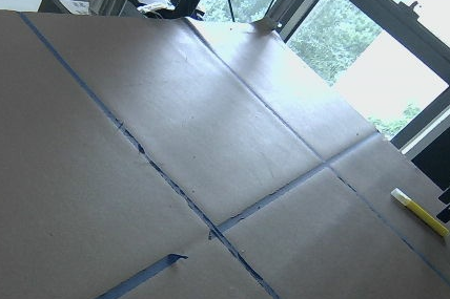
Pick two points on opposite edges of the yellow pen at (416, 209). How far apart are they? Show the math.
Actual size ≈ 13.1 cm
Edges: (393, 191), (447, 235)
Size in the image = √((447 - 393)² + (235 - 191)²) = 70 px
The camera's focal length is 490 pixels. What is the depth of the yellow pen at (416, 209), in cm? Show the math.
Depth = focal length · actual size / size in the image = 490 · 13.1 / 70 = 91.7 cm
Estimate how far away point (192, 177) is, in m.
0.61
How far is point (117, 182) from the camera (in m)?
0.53
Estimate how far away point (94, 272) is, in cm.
42.7
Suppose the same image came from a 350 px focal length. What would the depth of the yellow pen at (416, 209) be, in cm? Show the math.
Depth = focal length · actual size / size in the image = 350 · 13.1 / 70 = 65.5 cm
